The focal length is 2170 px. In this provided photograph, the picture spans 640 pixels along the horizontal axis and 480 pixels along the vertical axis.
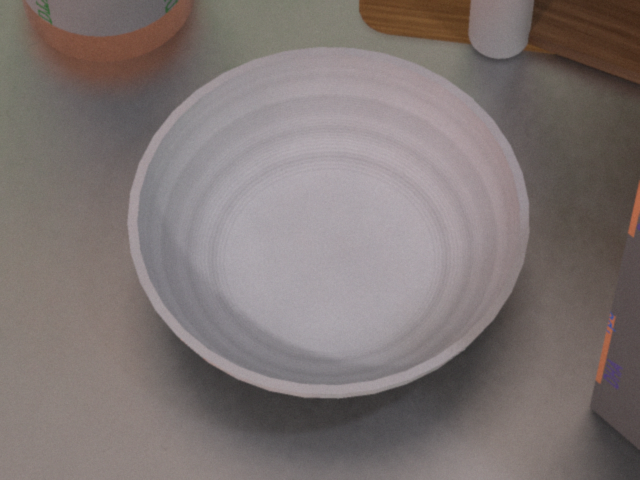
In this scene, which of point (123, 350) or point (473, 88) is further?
point (473, 88)

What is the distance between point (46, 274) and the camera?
69.3 centimetres

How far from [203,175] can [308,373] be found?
0.077 m

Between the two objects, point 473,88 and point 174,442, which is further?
point 473,88

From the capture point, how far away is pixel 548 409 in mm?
667

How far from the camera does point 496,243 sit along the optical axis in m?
0.674

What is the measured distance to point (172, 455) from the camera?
2.170 ft

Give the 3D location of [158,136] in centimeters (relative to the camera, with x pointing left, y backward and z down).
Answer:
(5.1, -67.9, -3.2)

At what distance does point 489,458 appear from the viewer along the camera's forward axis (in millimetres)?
659

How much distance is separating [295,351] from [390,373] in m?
0.034

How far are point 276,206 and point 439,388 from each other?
8.2cm

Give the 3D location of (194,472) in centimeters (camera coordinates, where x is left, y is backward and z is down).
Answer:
(3.8, -65.9, 7.1)

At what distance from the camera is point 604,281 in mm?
689

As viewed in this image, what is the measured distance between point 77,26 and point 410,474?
18.8 centimetres

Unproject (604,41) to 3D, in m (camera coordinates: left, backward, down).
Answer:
(-0.095, -0.727, -0.067)

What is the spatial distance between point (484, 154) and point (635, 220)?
124mm

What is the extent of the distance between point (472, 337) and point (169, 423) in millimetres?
99

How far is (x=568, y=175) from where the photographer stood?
0.709 m

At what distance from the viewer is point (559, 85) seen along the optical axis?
0.726 m

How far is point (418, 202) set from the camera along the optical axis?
698 millimetres
